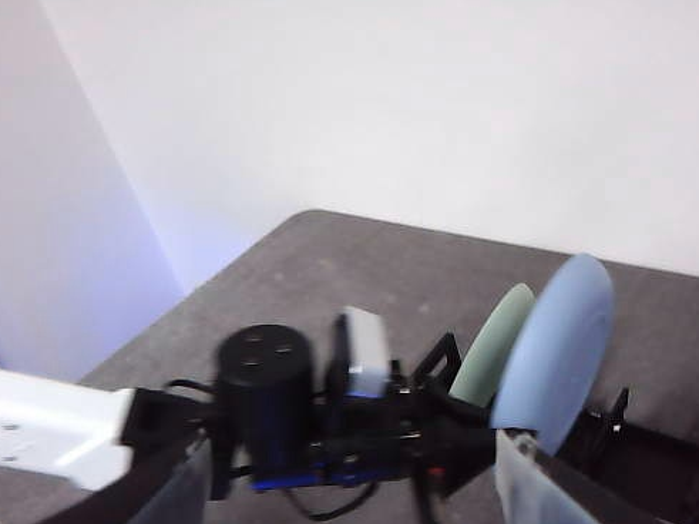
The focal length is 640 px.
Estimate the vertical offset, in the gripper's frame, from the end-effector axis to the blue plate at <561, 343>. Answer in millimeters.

down 98 mm

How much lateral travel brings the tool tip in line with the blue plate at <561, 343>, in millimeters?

right 134 mm

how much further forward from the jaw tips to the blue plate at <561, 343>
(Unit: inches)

approximately 11.3 in

